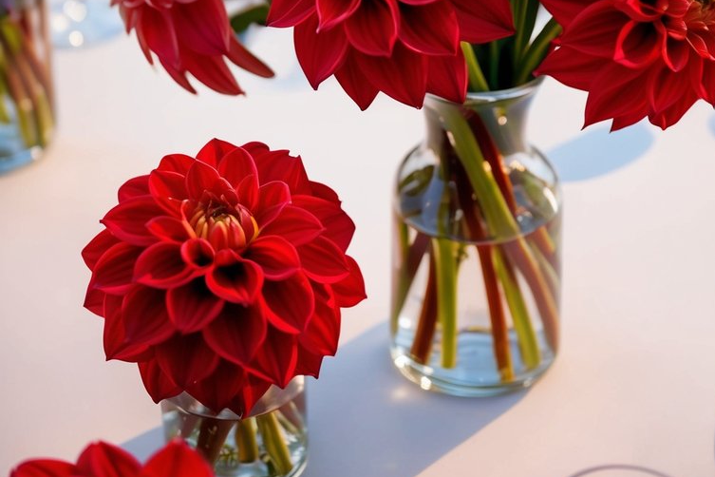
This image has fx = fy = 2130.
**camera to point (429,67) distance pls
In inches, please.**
40.0

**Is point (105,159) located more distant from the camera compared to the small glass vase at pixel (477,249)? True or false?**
True.

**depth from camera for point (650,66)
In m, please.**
1.000

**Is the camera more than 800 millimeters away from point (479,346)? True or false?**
True.

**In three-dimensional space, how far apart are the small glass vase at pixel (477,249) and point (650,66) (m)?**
0.192

